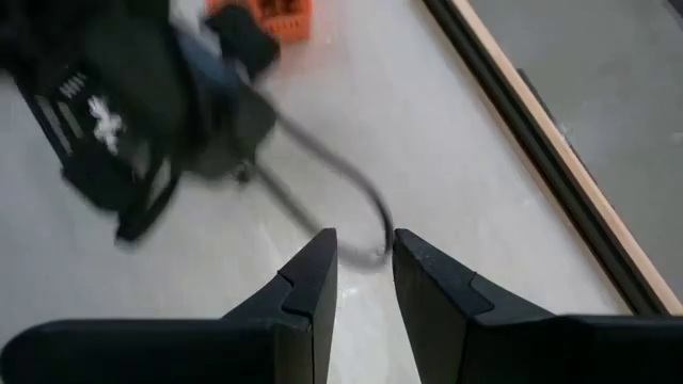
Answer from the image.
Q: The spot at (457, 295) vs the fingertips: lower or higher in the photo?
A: lower
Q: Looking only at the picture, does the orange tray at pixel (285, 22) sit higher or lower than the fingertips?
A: higher
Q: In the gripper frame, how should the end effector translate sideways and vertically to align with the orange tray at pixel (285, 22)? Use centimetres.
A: left by 6.8, then up by 9.6
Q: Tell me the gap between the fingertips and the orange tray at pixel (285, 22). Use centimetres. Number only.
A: 34.2
